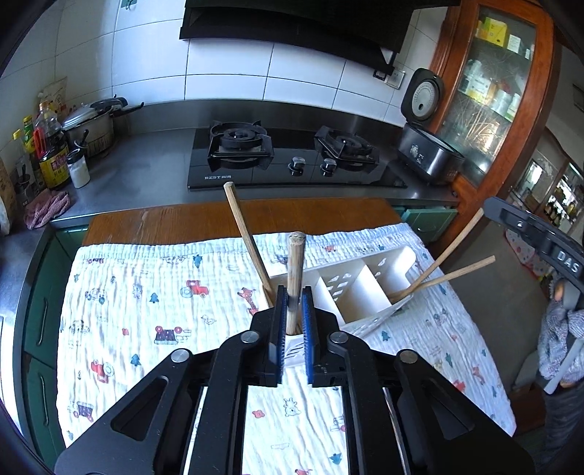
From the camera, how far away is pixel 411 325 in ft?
1.13

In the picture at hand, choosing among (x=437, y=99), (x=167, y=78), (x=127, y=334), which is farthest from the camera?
(x=437, y=99)

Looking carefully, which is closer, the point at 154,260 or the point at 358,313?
the point at 358,313

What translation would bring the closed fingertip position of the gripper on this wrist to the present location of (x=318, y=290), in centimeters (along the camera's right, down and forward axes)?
(2.6, 2.3, 10.4)

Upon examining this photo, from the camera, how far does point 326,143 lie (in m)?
0.83

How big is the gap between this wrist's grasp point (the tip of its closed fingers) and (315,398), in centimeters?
21.0

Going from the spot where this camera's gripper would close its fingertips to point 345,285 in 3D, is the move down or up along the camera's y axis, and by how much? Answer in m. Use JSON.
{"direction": "down", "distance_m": 0.027}

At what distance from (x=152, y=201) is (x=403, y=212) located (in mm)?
793

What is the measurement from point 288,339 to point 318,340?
108 mm

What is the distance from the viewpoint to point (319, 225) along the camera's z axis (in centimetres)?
48.8

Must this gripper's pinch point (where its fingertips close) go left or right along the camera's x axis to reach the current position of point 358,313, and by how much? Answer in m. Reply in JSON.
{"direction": "right", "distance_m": 0.082}

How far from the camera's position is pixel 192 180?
526mm

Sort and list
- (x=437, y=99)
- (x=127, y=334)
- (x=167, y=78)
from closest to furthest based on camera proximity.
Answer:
1. (x=127, y=334)
2. (x=167, y=78)
3. (x=437, y=99)

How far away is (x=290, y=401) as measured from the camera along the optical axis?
23.2cm

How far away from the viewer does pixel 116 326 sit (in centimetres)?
23.7

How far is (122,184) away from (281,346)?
63.5cm

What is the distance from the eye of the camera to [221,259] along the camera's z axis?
1.215 ft

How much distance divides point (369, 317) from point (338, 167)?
641mm

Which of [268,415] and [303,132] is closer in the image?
[268,415]

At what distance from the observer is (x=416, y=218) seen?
77.7 cm

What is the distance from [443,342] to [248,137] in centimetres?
75.7

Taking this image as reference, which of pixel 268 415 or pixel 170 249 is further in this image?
pixel 170 249

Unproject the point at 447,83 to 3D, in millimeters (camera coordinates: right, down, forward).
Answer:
(814, -814, 775)

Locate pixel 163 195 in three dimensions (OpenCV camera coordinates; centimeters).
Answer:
(-31.7, -9.8, 47.2)

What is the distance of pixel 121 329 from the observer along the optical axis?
0.780 ft

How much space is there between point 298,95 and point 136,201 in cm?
77.7

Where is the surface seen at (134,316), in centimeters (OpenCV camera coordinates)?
(-24.0, 12.0, 26.0)
